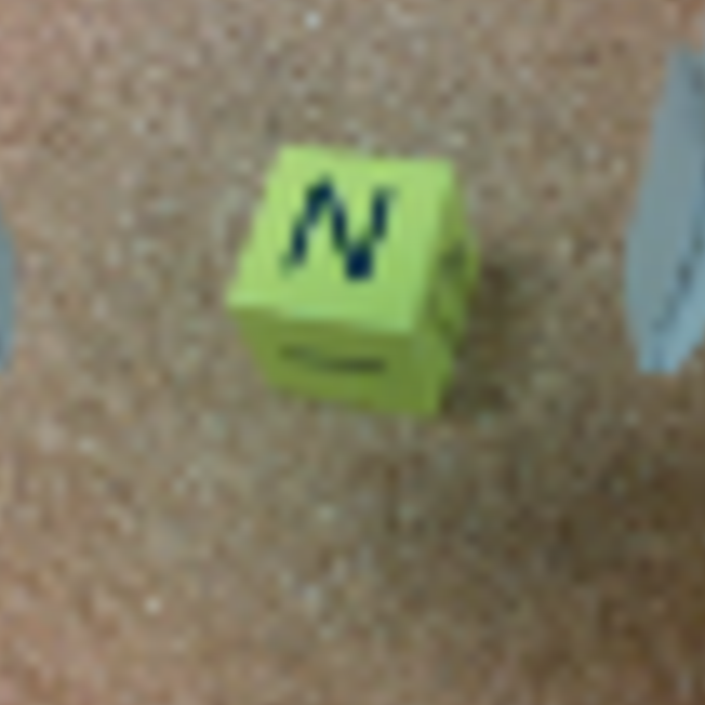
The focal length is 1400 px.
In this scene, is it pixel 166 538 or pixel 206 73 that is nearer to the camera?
pixel 166 538

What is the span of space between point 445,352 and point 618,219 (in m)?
0.048

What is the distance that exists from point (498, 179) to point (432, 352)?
0.176 feet

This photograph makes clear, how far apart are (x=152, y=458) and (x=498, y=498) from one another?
6.7cm

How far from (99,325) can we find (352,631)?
0.281ft

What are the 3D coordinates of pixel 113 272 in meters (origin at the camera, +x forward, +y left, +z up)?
(0.295, 0.050, 0.017)

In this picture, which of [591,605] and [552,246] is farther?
[552,246]

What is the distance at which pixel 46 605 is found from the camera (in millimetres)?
262

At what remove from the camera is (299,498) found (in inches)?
10.34

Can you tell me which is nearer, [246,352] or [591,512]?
[591,512]

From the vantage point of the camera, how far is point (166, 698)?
0.249 metres

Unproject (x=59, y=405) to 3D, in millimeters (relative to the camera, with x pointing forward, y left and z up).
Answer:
(282, 58, -11)

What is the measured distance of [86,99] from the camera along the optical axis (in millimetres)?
318

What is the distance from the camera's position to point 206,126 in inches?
12.16

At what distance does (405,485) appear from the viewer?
0.260 m

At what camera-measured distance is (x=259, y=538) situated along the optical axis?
260 millimetres

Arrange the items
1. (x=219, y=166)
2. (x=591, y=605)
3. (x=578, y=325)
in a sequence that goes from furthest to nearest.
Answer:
1. (x=219, y=166)
2. (x=578, y=325)
3. (x=591, y=605)

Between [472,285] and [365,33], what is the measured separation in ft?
0.239

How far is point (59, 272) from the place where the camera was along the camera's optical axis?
29.7cm

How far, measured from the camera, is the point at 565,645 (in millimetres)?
241

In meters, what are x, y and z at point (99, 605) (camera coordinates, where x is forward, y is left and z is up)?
(0.260, 0.046, -0.046)

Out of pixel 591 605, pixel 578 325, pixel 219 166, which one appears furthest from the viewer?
pixel 219 166
